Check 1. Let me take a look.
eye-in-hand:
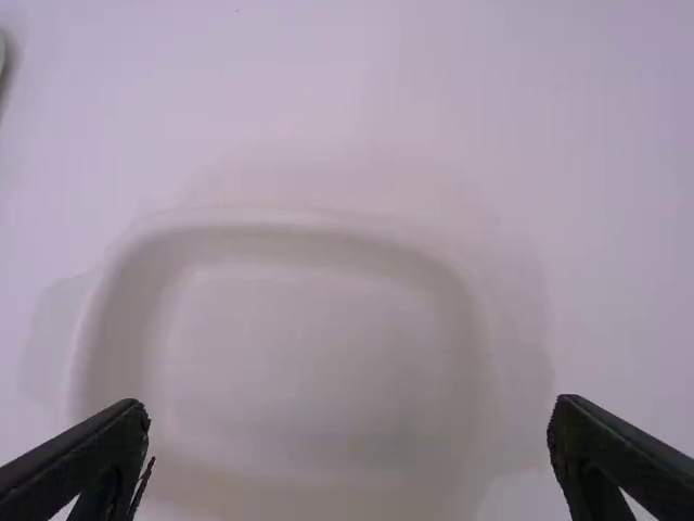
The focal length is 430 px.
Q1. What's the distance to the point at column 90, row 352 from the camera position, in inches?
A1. 7.8

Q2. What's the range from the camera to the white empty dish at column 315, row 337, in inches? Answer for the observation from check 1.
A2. 8.9

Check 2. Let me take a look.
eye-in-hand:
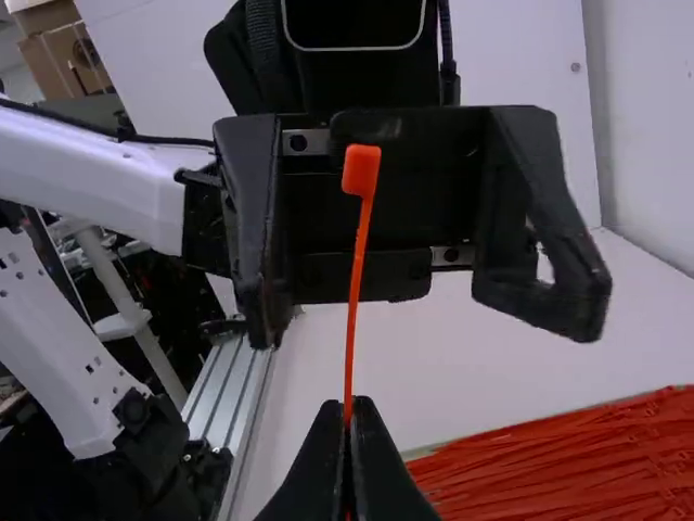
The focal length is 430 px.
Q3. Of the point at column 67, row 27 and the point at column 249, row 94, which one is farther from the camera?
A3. point at column 67, row 27

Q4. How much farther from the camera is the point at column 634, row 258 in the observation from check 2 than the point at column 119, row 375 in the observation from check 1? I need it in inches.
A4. 18.9

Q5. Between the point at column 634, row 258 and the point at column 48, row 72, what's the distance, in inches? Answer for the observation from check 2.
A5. 109.1

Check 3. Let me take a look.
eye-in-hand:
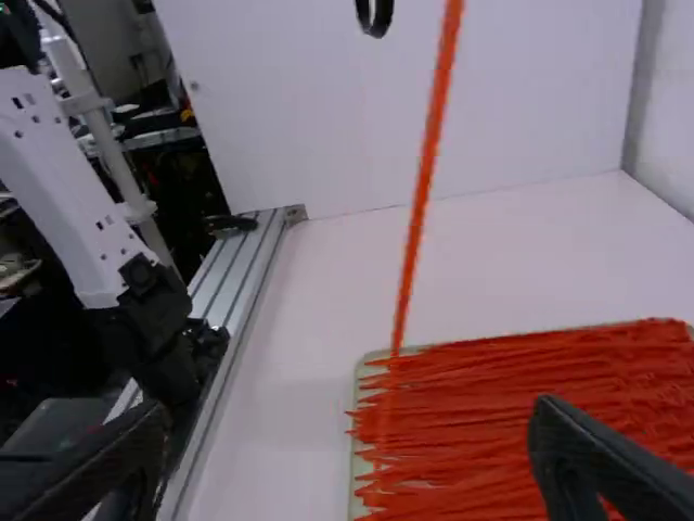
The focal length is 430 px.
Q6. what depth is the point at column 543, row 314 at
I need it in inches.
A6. 20.5

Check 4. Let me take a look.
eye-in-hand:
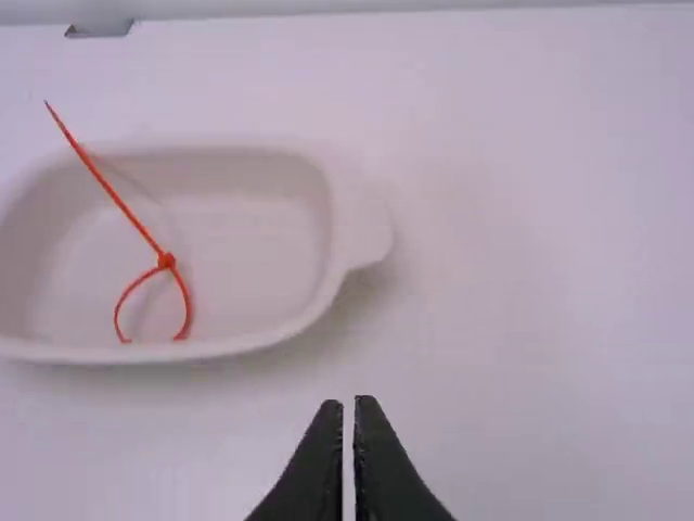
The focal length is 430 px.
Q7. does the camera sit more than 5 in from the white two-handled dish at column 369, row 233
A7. yep

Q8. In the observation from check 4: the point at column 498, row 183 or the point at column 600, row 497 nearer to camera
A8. point at column 600, row 497

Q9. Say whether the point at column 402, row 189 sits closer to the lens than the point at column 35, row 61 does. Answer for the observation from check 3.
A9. nope

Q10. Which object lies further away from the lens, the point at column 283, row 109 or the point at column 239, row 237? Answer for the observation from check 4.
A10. point at column 283, row 109

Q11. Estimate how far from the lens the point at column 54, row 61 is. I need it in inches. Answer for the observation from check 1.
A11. 11.0

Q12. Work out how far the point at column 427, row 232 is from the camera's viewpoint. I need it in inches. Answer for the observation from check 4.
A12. 10.4

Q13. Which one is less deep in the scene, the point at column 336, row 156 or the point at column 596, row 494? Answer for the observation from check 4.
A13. point at column 596, row 494

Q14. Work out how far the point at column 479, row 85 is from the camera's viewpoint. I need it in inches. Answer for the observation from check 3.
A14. 28.6

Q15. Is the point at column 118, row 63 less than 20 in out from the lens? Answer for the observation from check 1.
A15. yep

